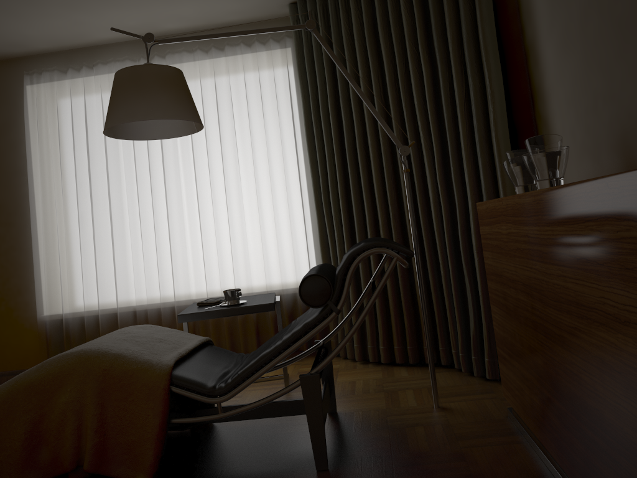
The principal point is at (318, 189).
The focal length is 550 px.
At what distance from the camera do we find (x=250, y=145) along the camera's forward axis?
3.99 m

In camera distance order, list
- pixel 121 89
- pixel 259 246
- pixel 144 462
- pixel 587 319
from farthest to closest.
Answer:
pixel 259 246
pixel 121 89
pixel 144 462
pixel 587 319

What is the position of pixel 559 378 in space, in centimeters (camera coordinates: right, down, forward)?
(67, 53, 153)

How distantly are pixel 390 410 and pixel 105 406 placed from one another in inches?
49.0

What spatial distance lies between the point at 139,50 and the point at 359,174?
2.02 meters

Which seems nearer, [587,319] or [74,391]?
[587,319]

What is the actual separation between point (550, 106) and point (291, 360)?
1.70 meters

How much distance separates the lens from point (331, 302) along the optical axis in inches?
80.7

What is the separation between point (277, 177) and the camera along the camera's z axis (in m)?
3.96

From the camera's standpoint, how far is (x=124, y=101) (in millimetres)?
2385

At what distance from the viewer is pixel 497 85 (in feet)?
9.05

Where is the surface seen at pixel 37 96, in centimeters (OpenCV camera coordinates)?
(-212, -70, 414)

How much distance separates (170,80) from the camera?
246cm

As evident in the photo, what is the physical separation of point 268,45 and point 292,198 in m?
1.14

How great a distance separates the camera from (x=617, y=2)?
1833 millimetres

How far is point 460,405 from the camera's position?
249 cm

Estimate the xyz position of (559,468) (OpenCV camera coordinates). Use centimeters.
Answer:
(75, 87, 171)

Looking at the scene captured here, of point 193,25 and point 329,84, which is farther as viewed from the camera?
point 193,25

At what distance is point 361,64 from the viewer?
3.42 metres

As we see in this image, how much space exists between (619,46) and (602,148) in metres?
0.40

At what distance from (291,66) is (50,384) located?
8.65 feet

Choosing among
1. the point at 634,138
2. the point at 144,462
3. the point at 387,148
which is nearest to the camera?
the point at 634,138

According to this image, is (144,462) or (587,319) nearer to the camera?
(587,319)
